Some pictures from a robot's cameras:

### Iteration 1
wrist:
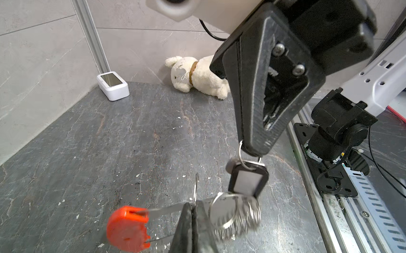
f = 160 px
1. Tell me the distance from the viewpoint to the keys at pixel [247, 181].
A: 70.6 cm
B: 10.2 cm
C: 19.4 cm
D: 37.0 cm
B
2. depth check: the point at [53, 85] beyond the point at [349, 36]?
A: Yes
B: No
A

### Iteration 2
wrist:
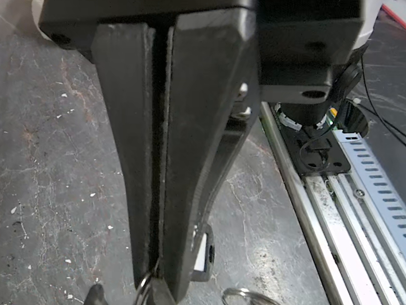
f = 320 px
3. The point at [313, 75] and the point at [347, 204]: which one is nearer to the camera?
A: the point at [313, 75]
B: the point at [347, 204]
A

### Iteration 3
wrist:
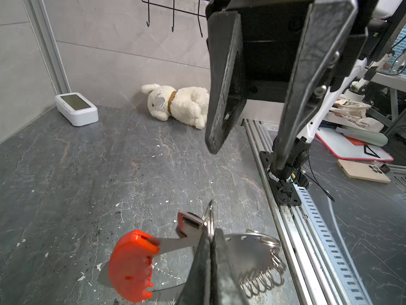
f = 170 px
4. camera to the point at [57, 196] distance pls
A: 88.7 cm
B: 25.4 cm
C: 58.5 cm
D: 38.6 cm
D
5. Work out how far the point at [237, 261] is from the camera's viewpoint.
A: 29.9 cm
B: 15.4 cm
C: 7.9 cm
B

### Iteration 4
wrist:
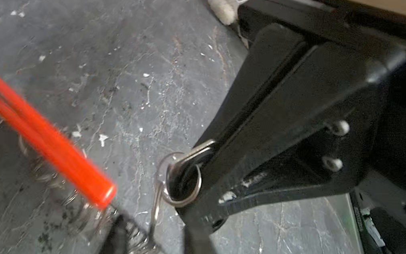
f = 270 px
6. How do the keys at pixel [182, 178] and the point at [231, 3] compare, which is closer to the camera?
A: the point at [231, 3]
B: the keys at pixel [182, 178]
B
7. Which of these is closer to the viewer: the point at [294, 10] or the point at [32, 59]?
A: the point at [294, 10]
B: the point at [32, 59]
A
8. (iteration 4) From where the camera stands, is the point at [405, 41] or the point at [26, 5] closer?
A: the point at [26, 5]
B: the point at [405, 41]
B
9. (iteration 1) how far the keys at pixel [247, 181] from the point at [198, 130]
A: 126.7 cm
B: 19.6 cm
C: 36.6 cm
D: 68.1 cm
C
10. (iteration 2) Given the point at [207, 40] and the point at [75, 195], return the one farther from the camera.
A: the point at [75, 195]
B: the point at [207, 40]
A
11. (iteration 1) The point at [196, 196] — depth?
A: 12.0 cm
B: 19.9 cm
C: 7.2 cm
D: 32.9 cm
D
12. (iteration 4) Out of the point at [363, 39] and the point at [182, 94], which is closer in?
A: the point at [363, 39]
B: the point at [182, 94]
A
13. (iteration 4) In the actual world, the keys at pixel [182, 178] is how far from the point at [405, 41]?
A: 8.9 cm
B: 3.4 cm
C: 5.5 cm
A
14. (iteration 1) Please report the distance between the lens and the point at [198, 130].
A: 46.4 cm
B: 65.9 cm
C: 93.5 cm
A
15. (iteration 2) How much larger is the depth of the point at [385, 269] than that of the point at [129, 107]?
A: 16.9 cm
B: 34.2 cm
B
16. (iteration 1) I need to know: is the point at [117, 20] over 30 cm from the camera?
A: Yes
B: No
A
